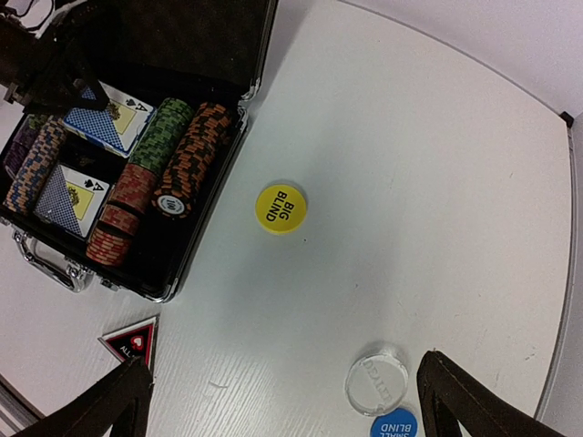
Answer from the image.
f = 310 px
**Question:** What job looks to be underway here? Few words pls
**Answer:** Packing or unpacking a poker set

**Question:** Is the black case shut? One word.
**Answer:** No

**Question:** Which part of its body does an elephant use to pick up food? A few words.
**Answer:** Its trunk

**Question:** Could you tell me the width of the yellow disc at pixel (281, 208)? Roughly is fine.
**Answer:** 50 millimeters.

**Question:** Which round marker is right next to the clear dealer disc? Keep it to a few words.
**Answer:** The blue small blind disc

